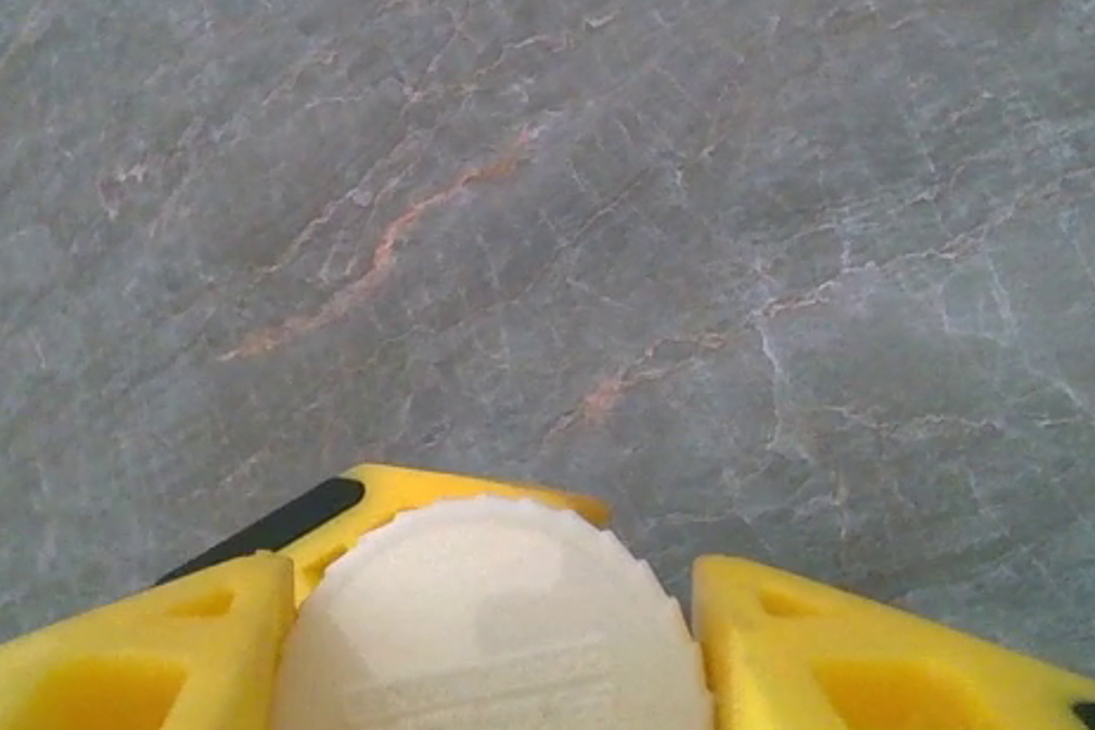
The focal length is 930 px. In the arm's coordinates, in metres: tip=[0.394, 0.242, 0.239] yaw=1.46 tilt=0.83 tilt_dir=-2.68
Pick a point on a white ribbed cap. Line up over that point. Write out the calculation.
White ribbed cap: pixel (494, 671)
Going straight down, the gripper lands at: (503, 603)
Error right in the image ≈ 0.004 m
Error up in the image ≈ -0.004 m
Image right, in the arm's axes = (cos(yaw), sin(yaw)) = (cos(1.46), sin(1.46)) = (0.111, 0.994)
Image up, in the arm's axes = (-sin(yaw), cos(yaw)) = (-0.994, 0.111)
Move = error right × image right + error up × image up = 0.004 × (0.111, 0.994) + (-0.004) × (-0.994, 0.111) = (0.004, 0.004) m
New position = tip + move = (0.394, 0.242) + (0.004, 0.004) = (0.398, 0.246) m
Distance to move = √(0.004² + 0.004²) = 0.006 m
Lined up before the move (within 0.02 m)? 0.006 < 0.02, so yes
